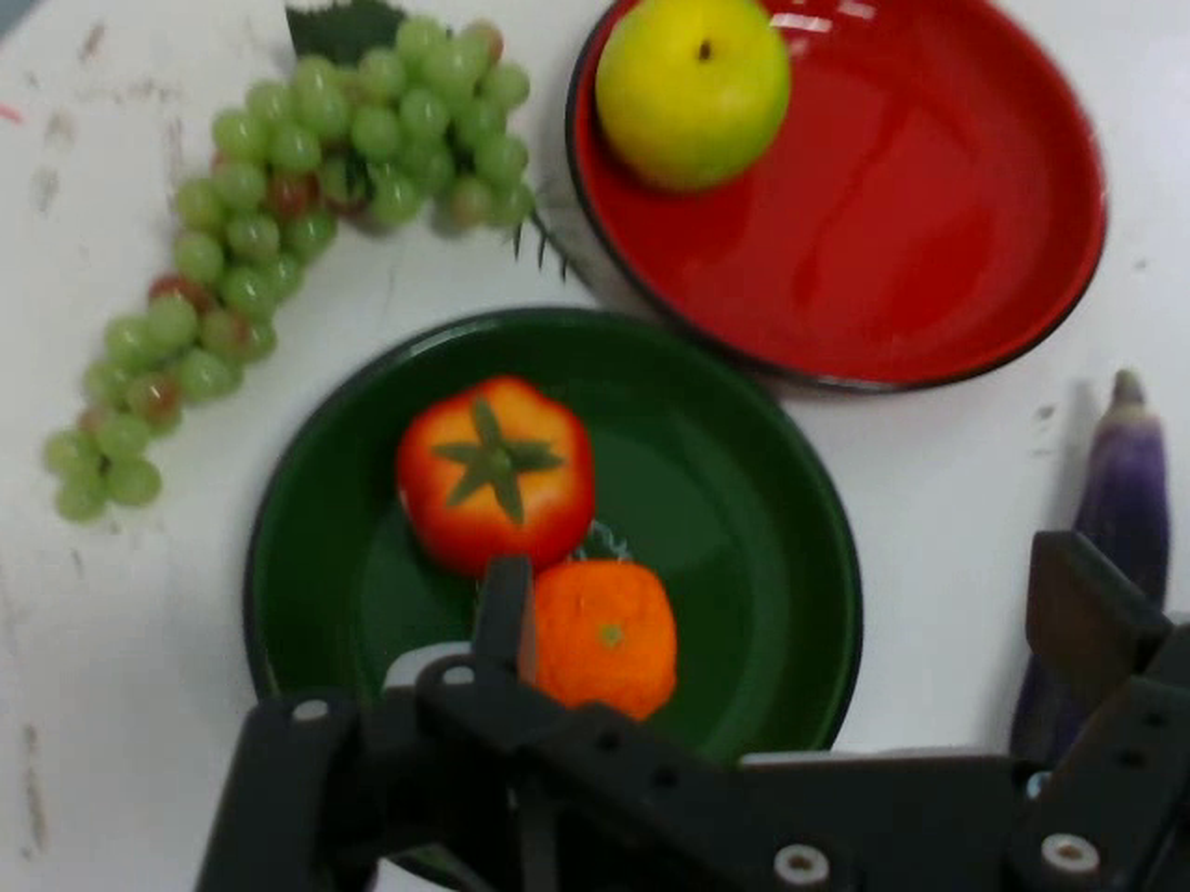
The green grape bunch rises 6.9 cm from the table.
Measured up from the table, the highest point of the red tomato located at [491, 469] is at 5.9 cm.
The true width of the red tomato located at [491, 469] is 6.8 cm.
